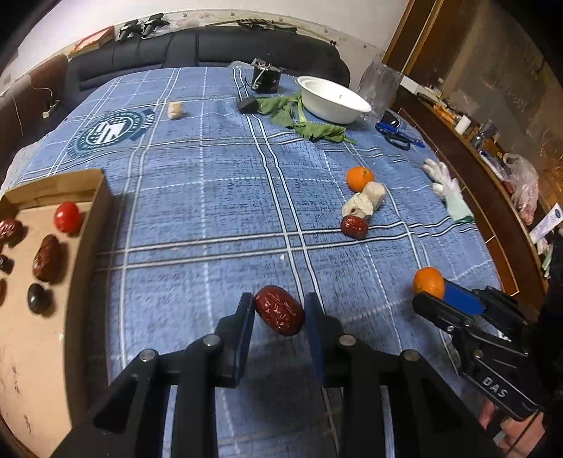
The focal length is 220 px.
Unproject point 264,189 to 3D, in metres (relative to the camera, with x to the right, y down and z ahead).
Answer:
(-0.014, -0.053, 0.211)

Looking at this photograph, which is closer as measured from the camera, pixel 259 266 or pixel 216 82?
pixel 259 266

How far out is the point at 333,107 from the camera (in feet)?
0.97

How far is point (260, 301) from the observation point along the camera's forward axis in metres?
0.11

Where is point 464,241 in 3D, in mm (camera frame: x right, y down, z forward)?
(274, -2, 230)

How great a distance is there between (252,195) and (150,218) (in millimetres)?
98

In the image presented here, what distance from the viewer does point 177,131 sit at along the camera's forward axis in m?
0.24

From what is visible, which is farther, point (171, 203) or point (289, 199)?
point (289, 199)

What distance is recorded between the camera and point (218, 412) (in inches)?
4.13

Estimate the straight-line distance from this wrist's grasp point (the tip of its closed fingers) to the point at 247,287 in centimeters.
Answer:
3.5

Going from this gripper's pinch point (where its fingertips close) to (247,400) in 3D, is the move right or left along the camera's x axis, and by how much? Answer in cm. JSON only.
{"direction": "left", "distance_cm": 2.0}

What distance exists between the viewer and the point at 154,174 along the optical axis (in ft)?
0.63

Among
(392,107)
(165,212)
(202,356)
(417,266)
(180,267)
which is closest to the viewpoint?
(202,356)

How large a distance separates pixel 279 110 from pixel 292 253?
0.872ft

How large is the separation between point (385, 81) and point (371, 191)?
13.41 inches

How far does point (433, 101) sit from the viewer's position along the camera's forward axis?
0.59m

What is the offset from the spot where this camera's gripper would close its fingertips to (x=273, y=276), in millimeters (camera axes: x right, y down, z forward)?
(-3, -8, 36)

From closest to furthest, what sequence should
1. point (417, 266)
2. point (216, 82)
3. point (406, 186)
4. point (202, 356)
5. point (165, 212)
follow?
point (202, 356), point (165, 212), point (417, 266), point (406, 186), point (216, 82)

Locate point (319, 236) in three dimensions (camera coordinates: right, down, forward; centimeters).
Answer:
(3.8, -0.6, 19.7)

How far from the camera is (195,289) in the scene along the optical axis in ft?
0.48

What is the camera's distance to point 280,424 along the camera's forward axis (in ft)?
0.36

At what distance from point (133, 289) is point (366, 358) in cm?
15.6

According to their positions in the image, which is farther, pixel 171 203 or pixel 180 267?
pixel 171 203

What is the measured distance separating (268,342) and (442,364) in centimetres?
18.7

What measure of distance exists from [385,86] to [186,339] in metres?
0.55

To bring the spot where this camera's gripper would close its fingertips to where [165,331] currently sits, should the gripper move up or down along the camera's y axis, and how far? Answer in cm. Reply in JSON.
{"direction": "down", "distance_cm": 2.6}

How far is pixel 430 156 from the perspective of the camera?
38.5 cm
